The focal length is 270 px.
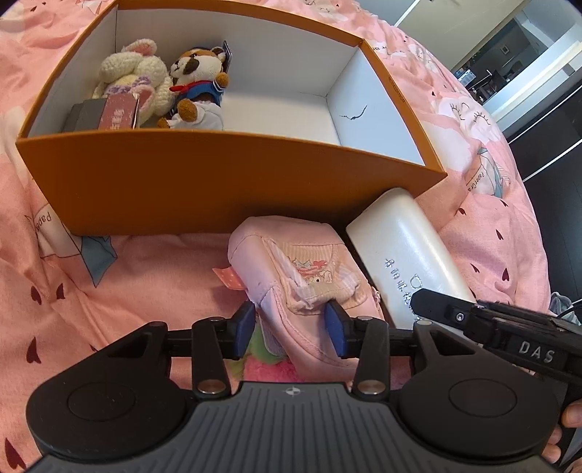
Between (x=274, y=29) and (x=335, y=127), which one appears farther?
(x=335, y=127)

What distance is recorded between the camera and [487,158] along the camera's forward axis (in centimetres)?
31.6

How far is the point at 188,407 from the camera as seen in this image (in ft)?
0.168

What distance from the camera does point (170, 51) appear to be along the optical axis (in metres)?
0.231

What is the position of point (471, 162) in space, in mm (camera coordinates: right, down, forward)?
(237, -106, 288)

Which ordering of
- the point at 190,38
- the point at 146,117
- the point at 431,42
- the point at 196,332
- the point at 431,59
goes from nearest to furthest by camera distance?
the point at 196,332, the point at 146,117, the point at 190,38, the point at 431,59, the point at 431,42

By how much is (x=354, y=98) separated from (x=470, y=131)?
1.299 ft

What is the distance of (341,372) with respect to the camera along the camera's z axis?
138 millimetres

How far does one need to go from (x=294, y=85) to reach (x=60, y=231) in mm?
329

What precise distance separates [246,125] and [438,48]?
8.161ft

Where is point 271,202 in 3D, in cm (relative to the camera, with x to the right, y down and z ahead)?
(-1.5, -2.9, 19.6)

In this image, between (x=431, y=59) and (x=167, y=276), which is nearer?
(x=167, y=276)

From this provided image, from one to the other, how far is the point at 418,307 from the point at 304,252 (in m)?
0.089

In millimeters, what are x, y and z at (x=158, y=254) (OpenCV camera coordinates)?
(-109, 10, 202)

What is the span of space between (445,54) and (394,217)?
2613 millimetres

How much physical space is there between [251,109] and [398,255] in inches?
9.24

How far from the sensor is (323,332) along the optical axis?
14.6 centimetres

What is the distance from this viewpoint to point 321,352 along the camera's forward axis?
13.6 centimetres

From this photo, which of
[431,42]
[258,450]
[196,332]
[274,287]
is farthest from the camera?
[431,42]

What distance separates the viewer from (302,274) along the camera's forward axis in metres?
0.168

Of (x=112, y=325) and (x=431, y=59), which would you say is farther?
(x=431, y=59)

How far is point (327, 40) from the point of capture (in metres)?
0.264

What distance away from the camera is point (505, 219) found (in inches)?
10.49
